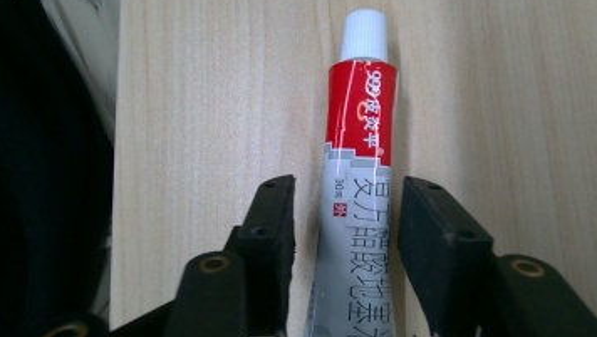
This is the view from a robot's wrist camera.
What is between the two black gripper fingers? A red and silver tube
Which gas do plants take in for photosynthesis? Carbon dioxide
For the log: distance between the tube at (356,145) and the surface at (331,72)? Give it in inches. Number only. 1.0
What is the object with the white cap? It is a tube of ointment or cream with Chinese writing on it.
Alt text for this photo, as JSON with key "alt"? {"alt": "A red and silver tube with a white cap on a light wooden surface, between two black gripper fingers"}
